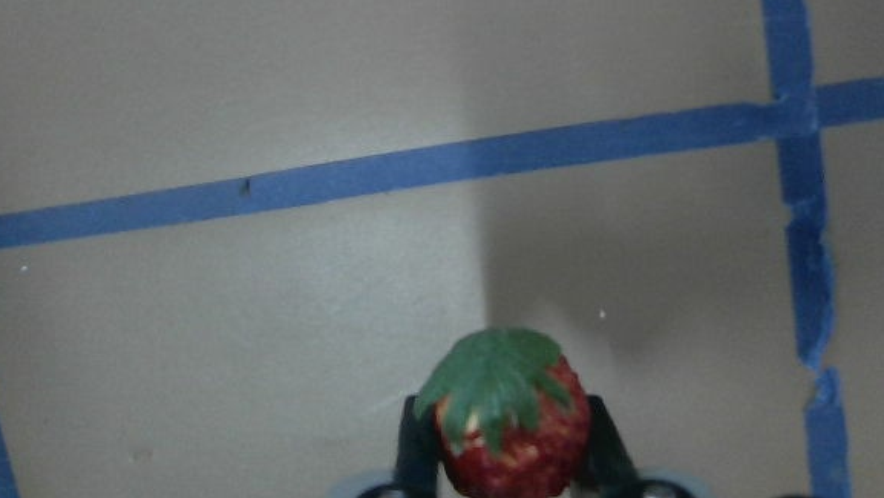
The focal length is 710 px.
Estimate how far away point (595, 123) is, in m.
0.172
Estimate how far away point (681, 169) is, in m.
0.171
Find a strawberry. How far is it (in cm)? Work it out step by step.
Location: (506, 397)
Edge pixels: (465, 337), (550, 497)
Apparent size = sqrt((550 - 465)^2 + (497 - 337)^2) = 181 px
True size ≈ 3.4 cm
Depth = focal length * true size / apparent size = 710 * 3.4 / 181 = 13.3 cm
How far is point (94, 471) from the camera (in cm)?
21.2
